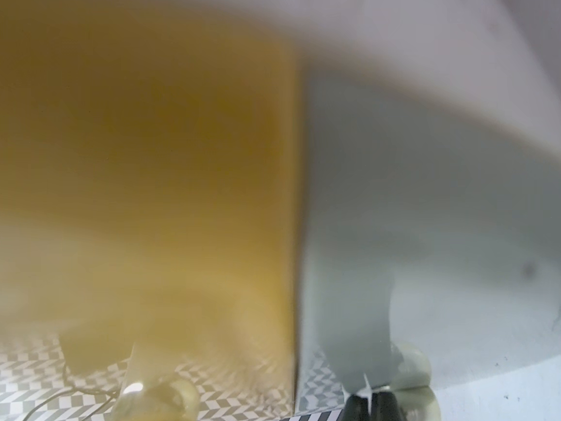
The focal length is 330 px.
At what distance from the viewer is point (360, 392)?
4.19 inches

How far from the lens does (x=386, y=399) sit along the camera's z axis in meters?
0.081

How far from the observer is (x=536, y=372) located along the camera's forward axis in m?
0.101

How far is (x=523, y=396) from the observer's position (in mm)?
108
